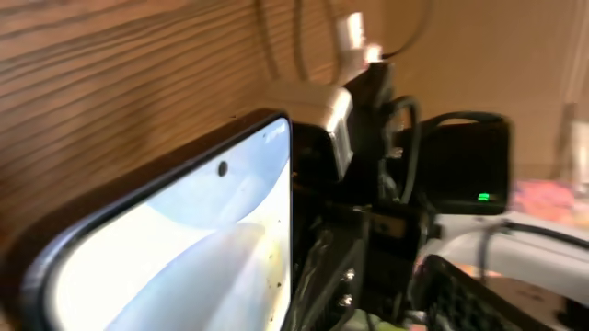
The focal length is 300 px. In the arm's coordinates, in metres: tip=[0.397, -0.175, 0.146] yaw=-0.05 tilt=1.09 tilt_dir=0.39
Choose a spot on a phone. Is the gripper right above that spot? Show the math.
Phone: at (158, 256)
Where the gripper would land: (260, 263)
Offset right in the image ~ -0.042 m
Offset up in the image ~ 0.017 m
Image right, in the arm's axes = (cos(yaw), sin(yaw)) = (cos(-0.05), sin(-0.05)) = (0.999, -0.050)
Image up, in the arm's axes = (-sin(yaw), cos(yaw)) = (0.050, 0.999)
Move = offset right * image right + offset up * image up = -0.042 * (0.999, -0.050) + 0.017 * (0.050, 0.999) = (-0.041, 0.019) m
New position = tip + move = (0.397, -0.175) + (-0.041, 0.019) = (0.356, -0.156) m
Length of the move = sqrt((-0.041)**2 + 0.019**2) = 0.045 m
Lined up (within 0.02 m)? 0.045 >= 0.02, so no
